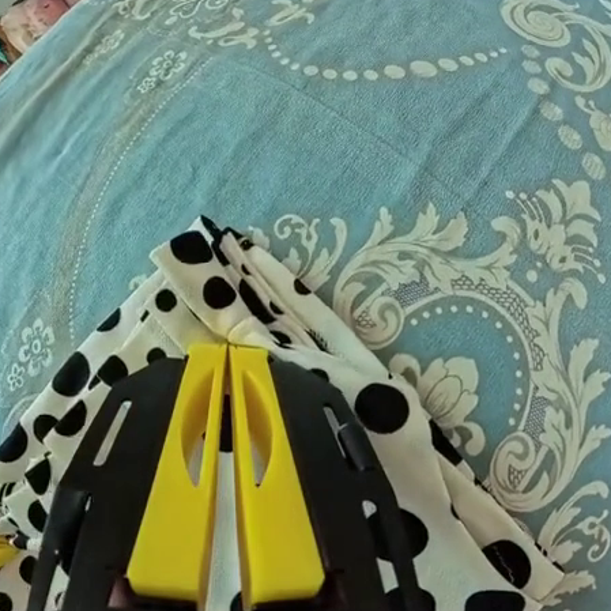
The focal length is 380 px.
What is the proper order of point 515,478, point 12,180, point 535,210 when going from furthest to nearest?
point 12,180 > point 535,210 > point 515,478

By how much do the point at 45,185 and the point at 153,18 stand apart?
0.246m

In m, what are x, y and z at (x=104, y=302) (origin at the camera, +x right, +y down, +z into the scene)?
(-0.148, -0.005, 0.257)

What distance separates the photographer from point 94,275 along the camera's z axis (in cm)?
26.6

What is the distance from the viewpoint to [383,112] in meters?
0.273

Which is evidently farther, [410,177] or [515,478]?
[410,177]

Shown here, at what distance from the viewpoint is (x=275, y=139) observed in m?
0.279

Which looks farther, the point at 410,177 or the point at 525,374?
the point at 410,177

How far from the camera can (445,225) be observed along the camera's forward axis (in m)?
0.240

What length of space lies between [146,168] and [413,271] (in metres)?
0.223

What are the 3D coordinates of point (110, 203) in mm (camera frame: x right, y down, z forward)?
(-157, -89, 285)

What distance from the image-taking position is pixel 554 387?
20.2 cm

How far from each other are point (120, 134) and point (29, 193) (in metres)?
0.113

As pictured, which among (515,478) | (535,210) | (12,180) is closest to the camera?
(515,478)

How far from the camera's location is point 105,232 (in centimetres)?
27.7

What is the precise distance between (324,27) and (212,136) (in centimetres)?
15.8

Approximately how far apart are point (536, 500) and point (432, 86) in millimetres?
293

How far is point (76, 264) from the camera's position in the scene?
0.272 m

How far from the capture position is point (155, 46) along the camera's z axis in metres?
0.344

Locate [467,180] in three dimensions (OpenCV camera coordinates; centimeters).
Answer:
(11.2, -8.6, 24.8)

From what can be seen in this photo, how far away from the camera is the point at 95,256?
271mm

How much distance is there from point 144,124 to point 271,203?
158 millimetres

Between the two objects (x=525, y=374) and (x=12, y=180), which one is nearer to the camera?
(x=525, y=374)
